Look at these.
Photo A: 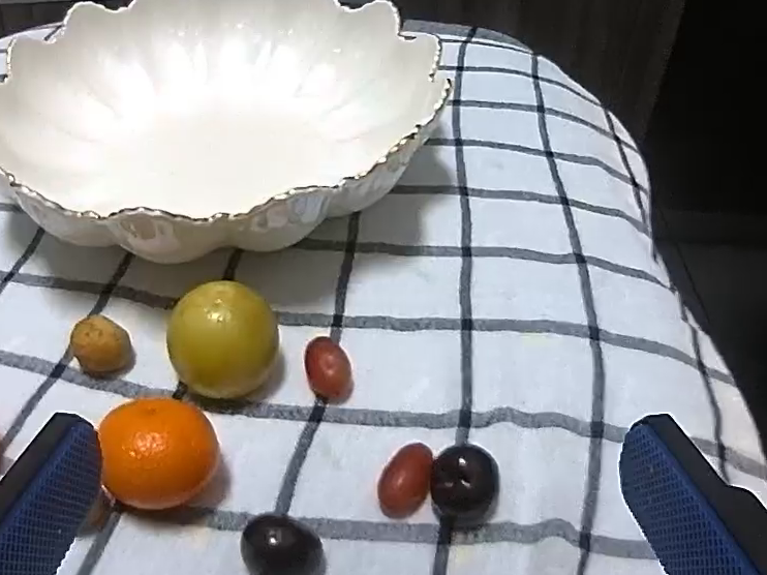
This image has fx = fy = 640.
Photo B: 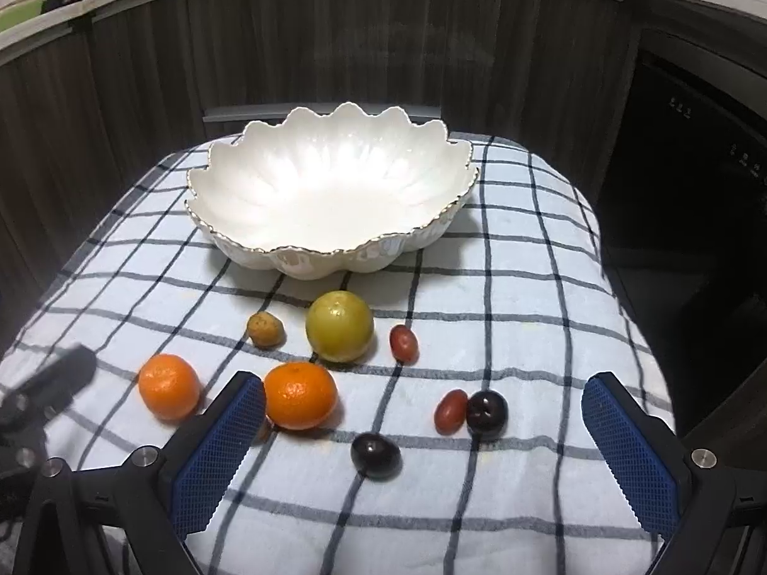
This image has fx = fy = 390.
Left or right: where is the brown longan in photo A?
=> left
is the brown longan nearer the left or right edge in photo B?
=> left
